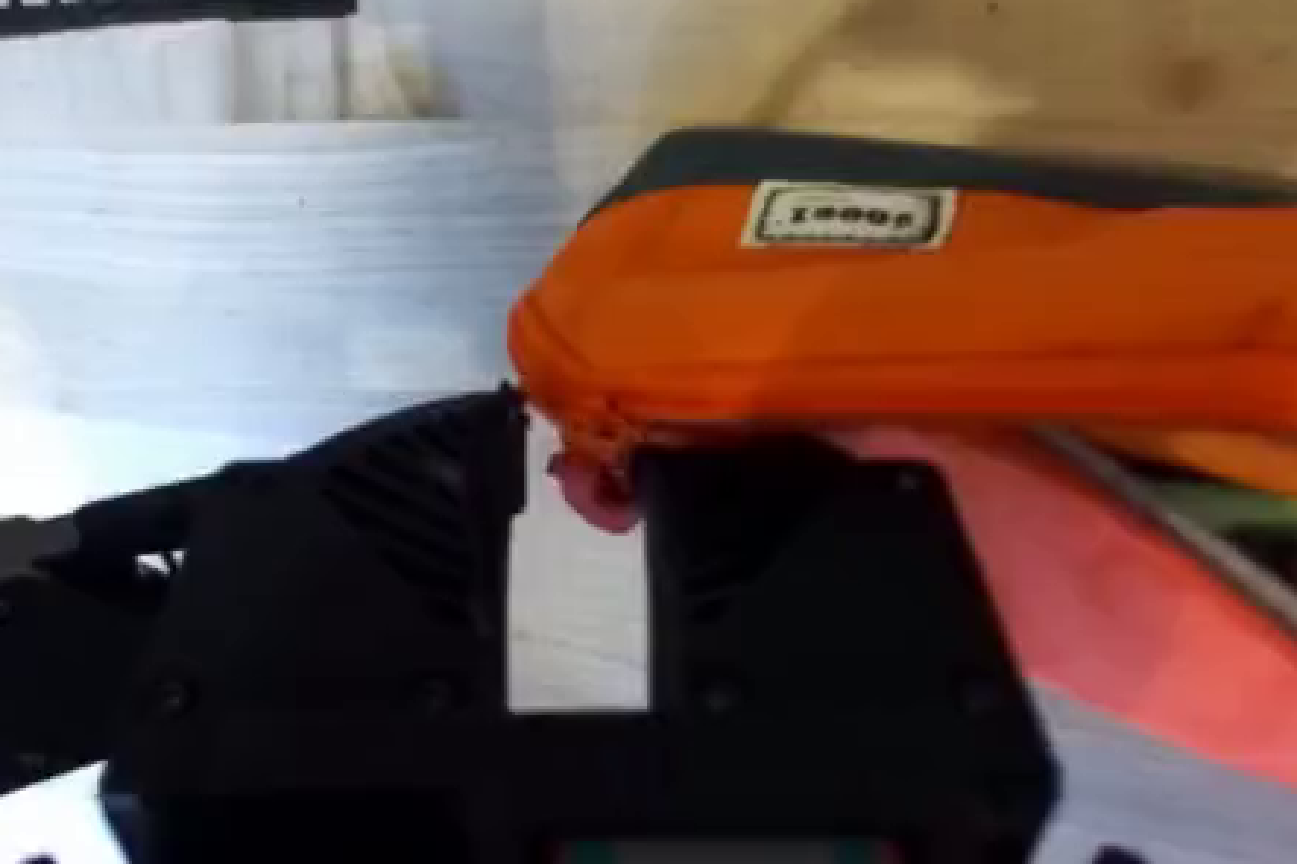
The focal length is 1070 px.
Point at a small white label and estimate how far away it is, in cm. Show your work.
Pixel: (803, 215)
Endpoints: (751, 212), (953, 217)
Span in pixels = √((953 - 751)² + (217 - 212)²) = 202 px
True span ≈ 3.8 cm
Depth = focal length · true span / span in pixels = 1070 · 3.8 / 202 = 20.1 cm
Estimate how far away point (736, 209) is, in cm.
21.8
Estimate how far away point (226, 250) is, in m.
0.311
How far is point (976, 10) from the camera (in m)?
0.228
